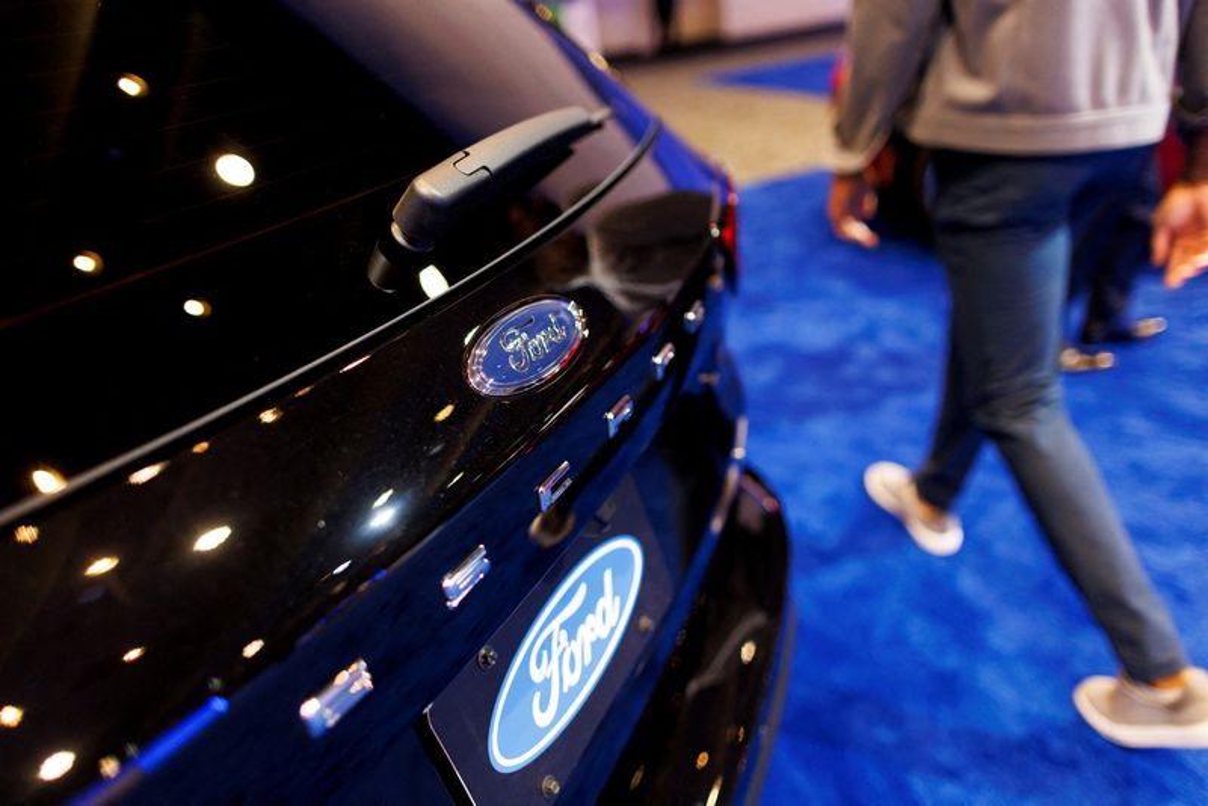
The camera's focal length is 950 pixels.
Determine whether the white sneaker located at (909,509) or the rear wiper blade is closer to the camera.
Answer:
The rear wiper blade is closer.
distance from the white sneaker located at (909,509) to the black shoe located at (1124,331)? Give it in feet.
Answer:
Somewhere around 2.6 feet.
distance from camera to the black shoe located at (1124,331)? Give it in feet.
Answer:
That's 6.7 feet.
